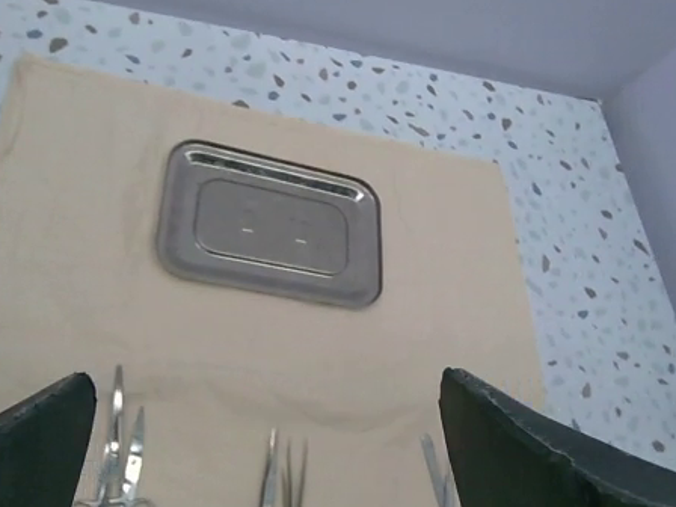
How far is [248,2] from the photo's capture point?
0.74 meters

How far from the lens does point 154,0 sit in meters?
0.70

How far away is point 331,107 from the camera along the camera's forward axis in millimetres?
750

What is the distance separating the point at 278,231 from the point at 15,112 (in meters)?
0.29

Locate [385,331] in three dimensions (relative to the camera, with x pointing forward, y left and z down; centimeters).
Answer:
(63.4, -5.0, 8.4)

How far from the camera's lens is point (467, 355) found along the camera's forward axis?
662mm

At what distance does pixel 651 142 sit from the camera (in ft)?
3.08

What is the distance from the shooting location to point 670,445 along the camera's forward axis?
0.73 metres

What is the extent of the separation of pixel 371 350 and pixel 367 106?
0.33 meters

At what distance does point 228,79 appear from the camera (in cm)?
70.5

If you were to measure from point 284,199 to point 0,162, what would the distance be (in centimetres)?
28.6

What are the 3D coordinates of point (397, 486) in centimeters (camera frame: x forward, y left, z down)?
(56.1, -5.8, 22.6)

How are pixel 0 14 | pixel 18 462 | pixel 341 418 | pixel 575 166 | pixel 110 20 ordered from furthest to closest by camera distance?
pixel 575 166
pixel 110 20
pixel 0 14
pixel 341 418
pixel 18 462

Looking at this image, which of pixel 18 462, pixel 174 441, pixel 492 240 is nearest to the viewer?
pixel 18 462

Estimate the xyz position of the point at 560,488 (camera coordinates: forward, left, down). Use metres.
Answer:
(0.085, -0.032, 0.034)

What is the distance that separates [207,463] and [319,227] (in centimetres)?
28.1

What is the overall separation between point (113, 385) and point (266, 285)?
0.18 m

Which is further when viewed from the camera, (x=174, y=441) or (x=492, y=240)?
(x=492, y=240)

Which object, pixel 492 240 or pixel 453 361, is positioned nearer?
pixel 453 361

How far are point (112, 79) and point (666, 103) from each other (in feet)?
2.61

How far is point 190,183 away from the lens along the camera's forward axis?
61.5cm

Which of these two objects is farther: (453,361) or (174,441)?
(453,361)

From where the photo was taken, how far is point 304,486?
52.4 centimetres
